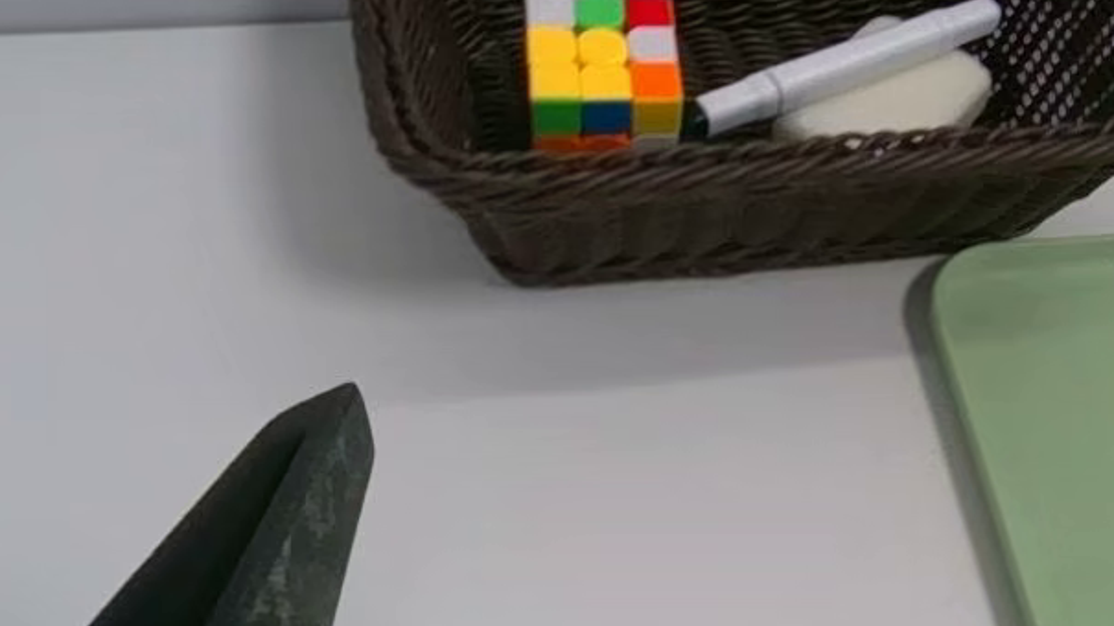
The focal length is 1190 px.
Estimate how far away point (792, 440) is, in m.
0.45
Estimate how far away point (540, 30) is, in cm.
43.8
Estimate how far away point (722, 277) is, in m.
0.49
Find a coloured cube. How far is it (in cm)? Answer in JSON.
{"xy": [599, 37], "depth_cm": 43.8}
